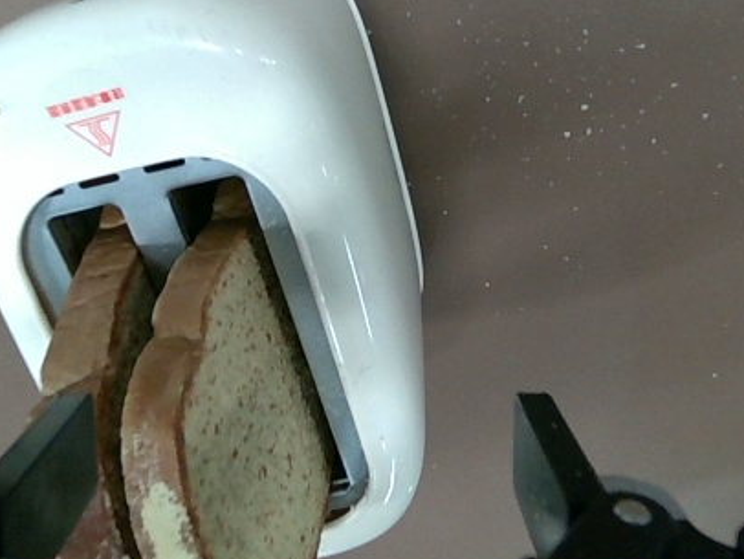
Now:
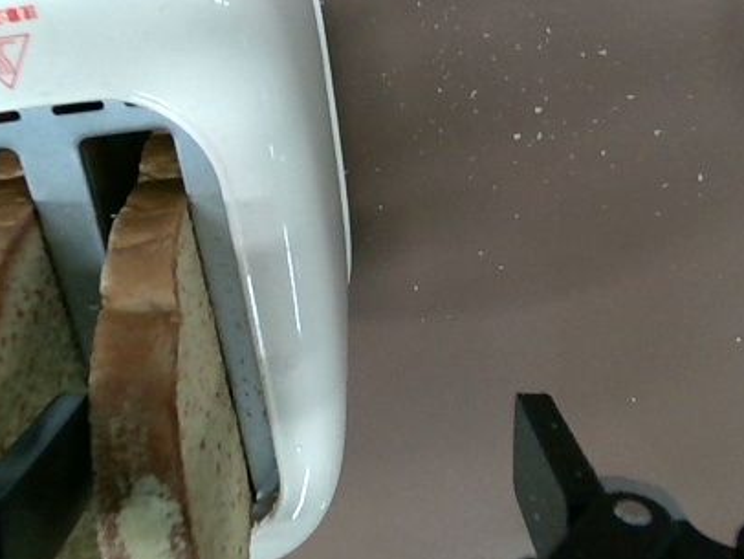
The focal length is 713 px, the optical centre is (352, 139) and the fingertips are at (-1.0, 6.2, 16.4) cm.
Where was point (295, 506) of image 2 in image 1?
[386, 491]
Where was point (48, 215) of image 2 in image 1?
[150, 256]
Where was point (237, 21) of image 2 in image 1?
[285, 77]
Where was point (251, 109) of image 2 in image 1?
[307, 152]
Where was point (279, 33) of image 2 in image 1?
[325, 79]
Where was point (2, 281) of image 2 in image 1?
[119, 315]
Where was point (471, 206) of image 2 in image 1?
[531, 203]
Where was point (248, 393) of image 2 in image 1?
[332, 394]
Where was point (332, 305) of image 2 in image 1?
[400, 310]
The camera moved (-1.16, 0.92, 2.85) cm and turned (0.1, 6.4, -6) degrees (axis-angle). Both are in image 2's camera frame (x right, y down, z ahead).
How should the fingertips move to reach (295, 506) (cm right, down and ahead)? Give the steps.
In image 1: (386, 491)
Lens distortion: small
With the camera's turn undone = (386, 491) rotated by (-0.1, -6.4, 6) degrees = (269, 491)
Disparity in x = 269 − 295 = -26 px
Pixels from centre = 269 − 352 = -83 px
Depth = (focal length × move right − pixels from centre × move ahead) / disparity = (713 × (-1.16) − (-83) × 2.85) / (-26) = (-827.08 − (-236.55)) / (-26) = -590.53 / (-26) = 22.7 cm
Right of the camera = (x − centre x) × depth / focal length = (295 − 352) × 22.7 / 713 = -1.8 cm
Down from the camera = (y − centre y) × depth / focal length = (506 − 139) × 22.7 / 713 = 11.7 cm
Offset = (right, down, depth) − fingertips = (-1.8, 11.7, 22.7) − (-1.0, 6.2, 16.4) = (-0.8, 5.5, 6.3) cm
Would the fingertips close on that exact spot? no
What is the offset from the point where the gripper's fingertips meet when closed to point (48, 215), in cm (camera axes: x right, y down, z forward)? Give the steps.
In image 1: (150, 256)
Lens distortion: small
With the camera's turn undone = (150, 256) rotated by (-0.1, -6.4, 6) degrees = (49, 235)
Disparity in y = 235 − 215 = 20 px
Pixels from centre = 235 − 139 = 96 px
Depth = (focal length × move down − pixels from centre × move ahead) / disparity = (713 × 0.92 − 96 × 2.85) / 20 = (655.96 − 273.6) / 20 = 382.36 / 20 = 19.1 cm
Right of the camera = (x − centre x) × depth / focal length = (48 − 352) × 19.1 / 713 = -8.1 cm
Down from the camera = (y − centre y) × depth / focal length = (215 − 139) × 19.1 / 713 = 2.0 cm
Offset = (right, down, depth) − fingertips = (-8.1, 2.0, 19.1) − (-1.0, 6.2, 16.4) = (-7.1, -4.2, 2.7) cm
Would the fingertips close on that exact spot? no
